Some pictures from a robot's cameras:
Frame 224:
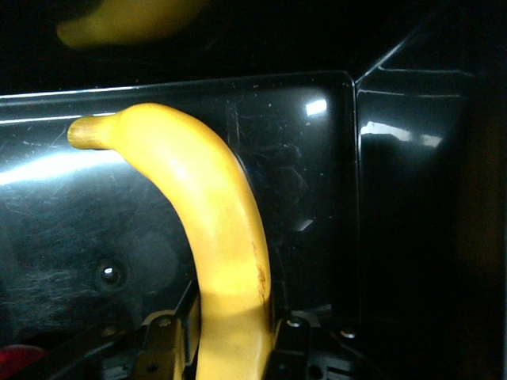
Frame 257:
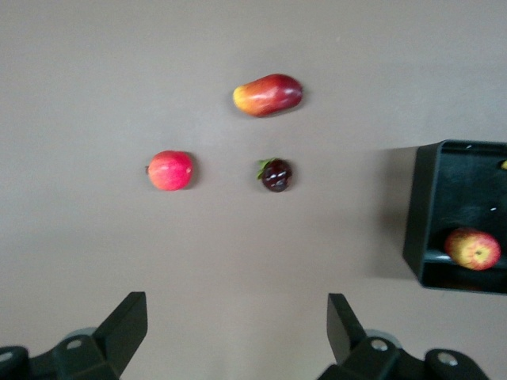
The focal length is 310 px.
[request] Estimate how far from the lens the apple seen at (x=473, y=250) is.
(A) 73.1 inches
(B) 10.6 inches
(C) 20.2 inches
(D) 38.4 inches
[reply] (C) 20.2 inches
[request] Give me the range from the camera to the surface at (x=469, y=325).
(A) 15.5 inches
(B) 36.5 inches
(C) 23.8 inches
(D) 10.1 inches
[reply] (C) 23.8 inches
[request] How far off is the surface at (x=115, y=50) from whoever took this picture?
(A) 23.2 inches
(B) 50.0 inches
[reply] (A) 23.2 inches
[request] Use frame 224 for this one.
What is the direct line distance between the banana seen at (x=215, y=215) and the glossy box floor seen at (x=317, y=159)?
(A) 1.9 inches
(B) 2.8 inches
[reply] (B) 2.8 inches
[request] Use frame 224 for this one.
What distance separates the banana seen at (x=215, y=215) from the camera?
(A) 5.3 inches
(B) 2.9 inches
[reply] (A) 5.3 inches
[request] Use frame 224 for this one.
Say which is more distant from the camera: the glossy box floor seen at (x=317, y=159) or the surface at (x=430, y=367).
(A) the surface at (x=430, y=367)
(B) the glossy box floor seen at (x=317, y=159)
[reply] (B) the glossy box floor seen at (x=317, y=159)
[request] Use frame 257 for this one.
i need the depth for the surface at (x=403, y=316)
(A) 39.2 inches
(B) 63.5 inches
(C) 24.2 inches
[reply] (C) 24.2 inches
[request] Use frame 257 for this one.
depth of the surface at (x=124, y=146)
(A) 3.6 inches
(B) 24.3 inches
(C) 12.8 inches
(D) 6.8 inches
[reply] (B) 24.3 inches
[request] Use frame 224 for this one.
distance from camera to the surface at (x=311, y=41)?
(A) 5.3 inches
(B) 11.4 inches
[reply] (A) 5.3 inches
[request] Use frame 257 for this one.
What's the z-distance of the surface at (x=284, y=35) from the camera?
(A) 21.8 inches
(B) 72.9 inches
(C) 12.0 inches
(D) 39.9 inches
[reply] (A) 21.8 inches
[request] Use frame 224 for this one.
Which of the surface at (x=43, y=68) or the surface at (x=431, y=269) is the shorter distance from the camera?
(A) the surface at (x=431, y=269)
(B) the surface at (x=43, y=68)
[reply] (A) the surface at (x=431, y=269)
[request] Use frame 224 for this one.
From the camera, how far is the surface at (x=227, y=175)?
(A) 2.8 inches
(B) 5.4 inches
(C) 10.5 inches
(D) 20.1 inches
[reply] (B) 5.4 inches
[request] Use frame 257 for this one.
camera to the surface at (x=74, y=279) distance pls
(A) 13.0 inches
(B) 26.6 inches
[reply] (B) 26.6 inches
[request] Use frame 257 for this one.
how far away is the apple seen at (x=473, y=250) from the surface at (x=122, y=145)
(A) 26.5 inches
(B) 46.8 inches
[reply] (A) 26.5 inches
